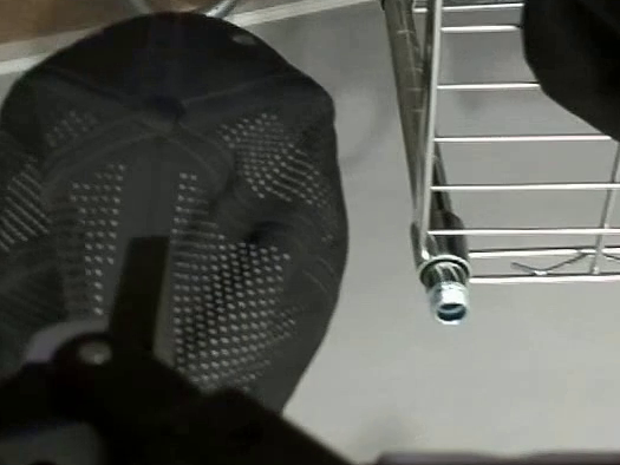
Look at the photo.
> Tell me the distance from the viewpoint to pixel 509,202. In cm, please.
I'd estimate 96.3 cm.
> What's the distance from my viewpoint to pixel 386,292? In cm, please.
Looks like 90.8 cm.
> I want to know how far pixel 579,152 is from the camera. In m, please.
Maybe 1.008 m.
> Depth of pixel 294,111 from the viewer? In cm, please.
Looks like 35.0 cm.
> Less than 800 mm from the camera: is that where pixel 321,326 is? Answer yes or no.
Yes.
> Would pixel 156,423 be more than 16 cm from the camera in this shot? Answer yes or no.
No.
